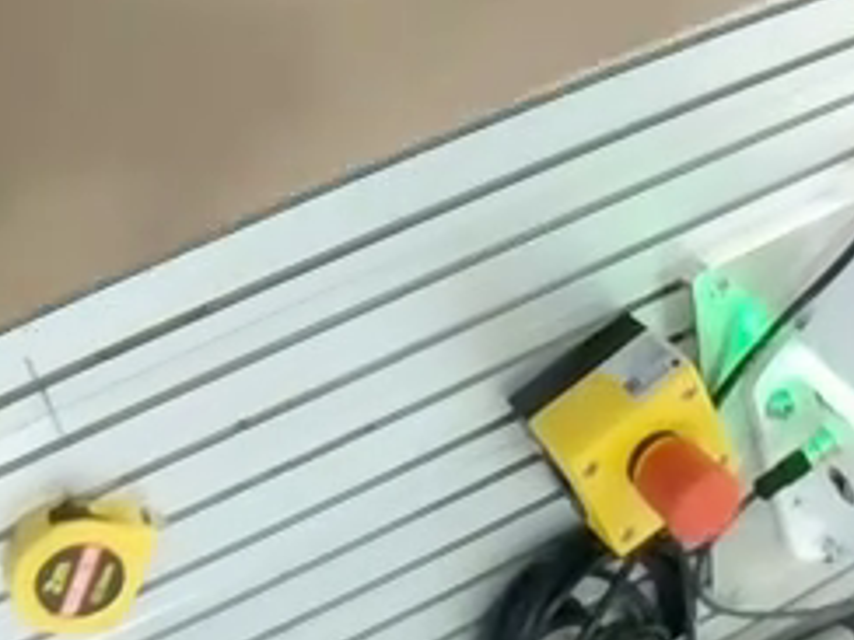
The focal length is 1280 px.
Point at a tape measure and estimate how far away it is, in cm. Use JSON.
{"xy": [75, 550], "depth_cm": 52.9}
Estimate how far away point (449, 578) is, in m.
0.647
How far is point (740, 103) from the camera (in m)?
0.543
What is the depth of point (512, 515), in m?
0.636
